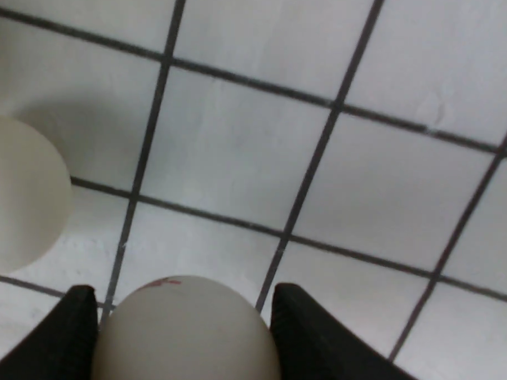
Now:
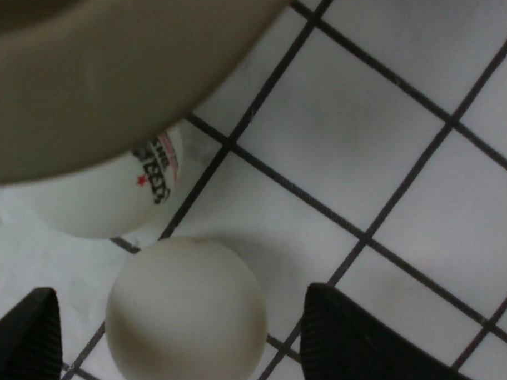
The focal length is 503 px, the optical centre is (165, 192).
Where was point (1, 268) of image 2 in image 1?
out of view
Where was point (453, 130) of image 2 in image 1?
out of view
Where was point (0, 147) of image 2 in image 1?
out of view
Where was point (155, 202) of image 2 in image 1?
out of view
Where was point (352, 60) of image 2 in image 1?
out of view
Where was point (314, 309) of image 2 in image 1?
on the gripper
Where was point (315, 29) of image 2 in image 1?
out of view
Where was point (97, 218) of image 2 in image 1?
out of view
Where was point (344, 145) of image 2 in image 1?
out of view
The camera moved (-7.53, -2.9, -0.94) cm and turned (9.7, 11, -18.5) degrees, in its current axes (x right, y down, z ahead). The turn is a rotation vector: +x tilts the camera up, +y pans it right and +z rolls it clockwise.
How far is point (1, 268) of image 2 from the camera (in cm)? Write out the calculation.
Same point in image 1: out of view, so can't triangulate
Estimated depth ≈ 14.4 cm
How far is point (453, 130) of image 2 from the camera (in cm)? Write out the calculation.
Same point in image 1: out of view, so can't triangulate
Estimated depth ≈ 14.6 cm
